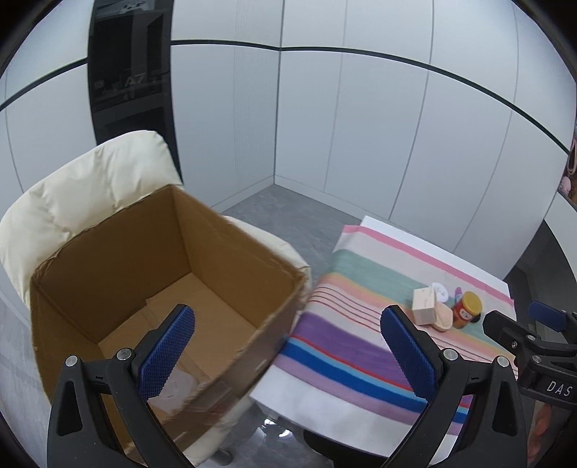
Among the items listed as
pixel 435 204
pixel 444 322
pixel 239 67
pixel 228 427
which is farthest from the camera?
pixel 435 204

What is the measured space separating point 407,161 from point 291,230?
77.0 cm

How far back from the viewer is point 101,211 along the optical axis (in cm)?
37.8

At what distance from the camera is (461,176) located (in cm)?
84.3

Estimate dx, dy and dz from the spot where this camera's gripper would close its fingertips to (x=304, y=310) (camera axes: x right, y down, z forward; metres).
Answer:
(0.033, 0.087, 0.253)

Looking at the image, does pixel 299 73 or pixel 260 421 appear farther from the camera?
pixel 299 73

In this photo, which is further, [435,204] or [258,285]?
[435,204]

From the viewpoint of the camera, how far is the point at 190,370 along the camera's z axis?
0.306m

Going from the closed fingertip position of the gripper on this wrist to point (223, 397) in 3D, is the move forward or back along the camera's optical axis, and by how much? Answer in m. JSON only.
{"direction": "forward", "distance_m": 0.061}

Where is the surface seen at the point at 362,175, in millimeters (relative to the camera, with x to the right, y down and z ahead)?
(457, -408, 1224)

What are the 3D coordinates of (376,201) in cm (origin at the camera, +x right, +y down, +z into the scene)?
(55.2, -25.9, 125.9)

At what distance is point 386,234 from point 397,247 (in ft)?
0.172

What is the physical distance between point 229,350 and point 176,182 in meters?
0.401

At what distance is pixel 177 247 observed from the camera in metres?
0.398

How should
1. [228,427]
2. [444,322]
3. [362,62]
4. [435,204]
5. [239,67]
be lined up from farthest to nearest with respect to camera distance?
[435,204]
[239,67]
[362,62]
[444,322]
[228,427]

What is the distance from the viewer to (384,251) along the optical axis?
506mm

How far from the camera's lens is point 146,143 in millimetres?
416

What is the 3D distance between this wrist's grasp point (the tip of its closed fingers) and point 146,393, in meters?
0.094

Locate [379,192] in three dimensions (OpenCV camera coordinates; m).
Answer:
(0.556, -0.302, 1.216)

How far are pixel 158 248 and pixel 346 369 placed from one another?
38.3 cm

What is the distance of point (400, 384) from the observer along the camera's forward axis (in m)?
0.269

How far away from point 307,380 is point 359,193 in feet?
4.012

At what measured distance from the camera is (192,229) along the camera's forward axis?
34.9cm

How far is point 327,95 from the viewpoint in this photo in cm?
105.9

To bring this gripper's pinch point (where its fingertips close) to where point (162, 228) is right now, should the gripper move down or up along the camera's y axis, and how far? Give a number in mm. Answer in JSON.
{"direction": "up", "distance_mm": 61}

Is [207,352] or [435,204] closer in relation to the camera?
[207,352]

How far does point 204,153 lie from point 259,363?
110.4 cm
